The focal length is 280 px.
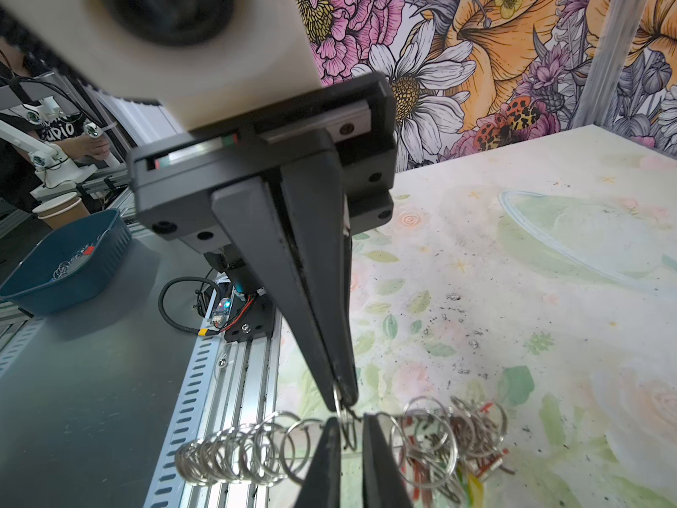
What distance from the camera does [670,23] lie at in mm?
502

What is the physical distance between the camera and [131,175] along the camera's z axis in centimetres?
10.6

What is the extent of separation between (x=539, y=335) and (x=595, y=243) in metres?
0.18

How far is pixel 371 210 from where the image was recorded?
14.4cm

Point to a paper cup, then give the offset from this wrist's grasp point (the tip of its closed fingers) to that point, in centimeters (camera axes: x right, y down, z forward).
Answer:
[62, 215], offset (-62.6, -13.6, 58.6)

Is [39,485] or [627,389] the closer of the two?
[627,389]

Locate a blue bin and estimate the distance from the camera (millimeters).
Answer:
(62, 263), 653 millimeters

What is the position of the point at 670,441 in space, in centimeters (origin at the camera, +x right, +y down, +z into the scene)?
(28.3, 14.9, 22.2)

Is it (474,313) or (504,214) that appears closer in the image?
(474,313)

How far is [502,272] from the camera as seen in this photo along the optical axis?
0.39 meters

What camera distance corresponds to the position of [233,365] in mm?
380

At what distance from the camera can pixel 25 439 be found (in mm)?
371

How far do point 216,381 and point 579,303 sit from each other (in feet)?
1.52

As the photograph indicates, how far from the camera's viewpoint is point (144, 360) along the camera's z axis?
1.381 ft

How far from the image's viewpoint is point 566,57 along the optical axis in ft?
1.97

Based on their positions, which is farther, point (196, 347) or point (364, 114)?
point (196, 347)

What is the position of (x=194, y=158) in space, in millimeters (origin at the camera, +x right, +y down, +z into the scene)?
(-51, -31, 105)

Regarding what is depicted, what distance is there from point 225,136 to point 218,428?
327 millimetres

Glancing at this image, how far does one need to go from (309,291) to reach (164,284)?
545mm
